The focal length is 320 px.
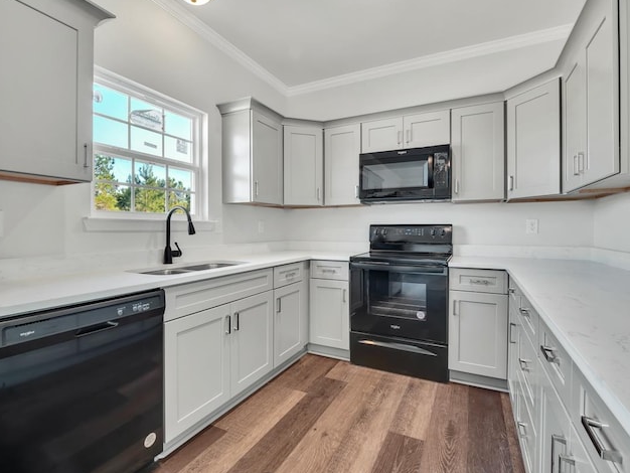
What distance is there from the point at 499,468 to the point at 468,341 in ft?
2.98

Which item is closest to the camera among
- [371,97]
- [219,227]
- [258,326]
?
[258,326]

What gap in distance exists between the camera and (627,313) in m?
0.98

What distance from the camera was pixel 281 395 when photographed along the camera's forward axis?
222 cm

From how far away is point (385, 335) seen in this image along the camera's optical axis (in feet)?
8.43

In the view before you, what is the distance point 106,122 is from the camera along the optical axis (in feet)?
6.39

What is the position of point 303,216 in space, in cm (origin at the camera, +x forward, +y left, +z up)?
(357, 13, 22)

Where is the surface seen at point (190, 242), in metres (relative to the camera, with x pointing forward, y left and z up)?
(2.42, 0.94, -0.04)

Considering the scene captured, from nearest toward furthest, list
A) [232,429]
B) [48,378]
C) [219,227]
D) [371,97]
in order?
[48,378]
[232,429]
[219,227]
[371,97]

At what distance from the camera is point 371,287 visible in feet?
8.60

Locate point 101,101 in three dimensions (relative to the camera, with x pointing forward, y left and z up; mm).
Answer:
(1919, 1283, 813)

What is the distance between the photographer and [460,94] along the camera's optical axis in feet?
9.70

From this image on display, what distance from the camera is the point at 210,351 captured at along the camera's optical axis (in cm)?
180

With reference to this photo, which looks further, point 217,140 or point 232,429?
point 217,140

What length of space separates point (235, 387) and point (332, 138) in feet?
7.58

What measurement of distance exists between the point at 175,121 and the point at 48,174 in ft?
4.12

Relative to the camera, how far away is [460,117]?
260cm

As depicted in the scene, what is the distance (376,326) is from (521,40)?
270 centimetres

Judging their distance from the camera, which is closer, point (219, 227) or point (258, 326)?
point (258, 326)

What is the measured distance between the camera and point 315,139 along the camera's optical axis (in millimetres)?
3142

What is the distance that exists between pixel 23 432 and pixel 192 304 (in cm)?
76

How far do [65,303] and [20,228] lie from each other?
2.20 feet
